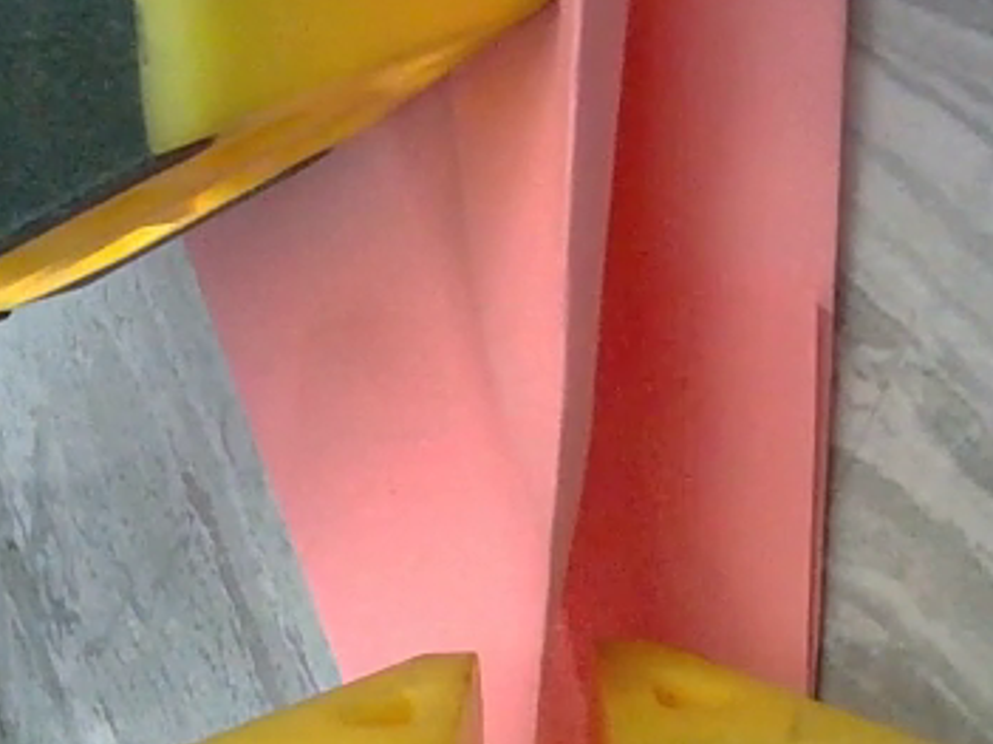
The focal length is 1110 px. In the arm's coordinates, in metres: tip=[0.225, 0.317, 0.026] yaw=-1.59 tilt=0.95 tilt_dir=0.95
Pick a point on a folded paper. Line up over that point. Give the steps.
Folded paper: pixel (722, 168)
Spot straight below the gripper: (553, 695)
Offset right in the image: about 0.015 m
Offset up in the image: about 0.044 m
Image right, in the arm's axes = (cos(yaw), sin(yaw)) = (cos(-1.59), sin(-1.59)) = (-0.019, -1.000)
Image up, in the arm's axes = (-sin(yaw), cos(yaw)) = (1.000, -0.019)
Move = offset right * image right + offset up * image up = 0.015 * (-0.019, -1.000) + 0.044 * (1.000, -0.019) = (0.044, -0.016) m
New position = tip + move = (0.225, 0.317) + (0.044, -0.016) = (0.269, 0.301) m
Length of the move = sqrt(0.044^2 + (-0.016)^2) = 0.047 m
Lined up before the move (within 0.02 m)? 0.047 >= 0.02, so no
